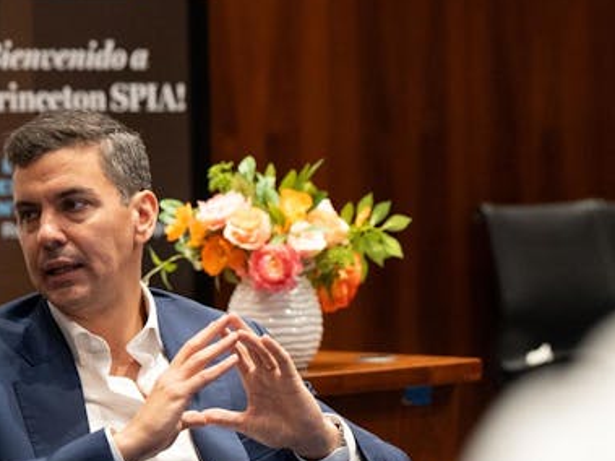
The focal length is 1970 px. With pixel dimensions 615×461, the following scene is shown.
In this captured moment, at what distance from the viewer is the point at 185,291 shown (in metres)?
5.35

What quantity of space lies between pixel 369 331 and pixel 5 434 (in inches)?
158

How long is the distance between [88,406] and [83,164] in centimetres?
37

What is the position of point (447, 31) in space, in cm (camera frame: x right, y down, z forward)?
(50, -71, 701)

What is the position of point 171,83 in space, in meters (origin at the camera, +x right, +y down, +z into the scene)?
(-0.38, -0.41, 5.53)

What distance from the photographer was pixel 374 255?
4.11 meters

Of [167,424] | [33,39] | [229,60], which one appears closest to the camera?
[167,424]

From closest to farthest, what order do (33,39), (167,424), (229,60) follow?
1. (167,424)
2. (33,39)
3. (229,60)

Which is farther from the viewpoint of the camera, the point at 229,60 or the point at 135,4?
the point at 229,60

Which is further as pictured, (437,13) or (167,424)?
(437,13)

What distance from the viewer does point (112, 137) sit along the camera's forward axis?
122 inches

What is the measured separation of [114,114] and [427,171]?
1818mm

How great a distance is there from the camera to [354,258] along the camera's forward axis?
4.02m

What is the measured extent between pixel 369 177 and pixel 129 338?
12.5 ft

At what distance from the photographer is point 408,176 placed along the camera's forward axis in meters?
6.92

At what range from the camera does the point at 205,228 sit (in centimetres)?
388

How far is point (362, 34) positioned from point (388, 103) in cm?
26

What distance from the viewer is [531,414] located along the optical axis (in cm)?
69

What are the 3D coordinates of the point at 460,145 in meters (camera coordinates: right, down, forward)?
(0.55, -0.30, 7.05)

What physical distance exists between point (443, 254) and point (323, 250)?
9.97ft

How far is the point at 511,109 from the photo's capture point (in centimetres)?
719

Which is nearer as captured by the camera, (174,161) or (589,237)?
(174,161)

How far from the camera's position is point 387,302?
22.4 feet
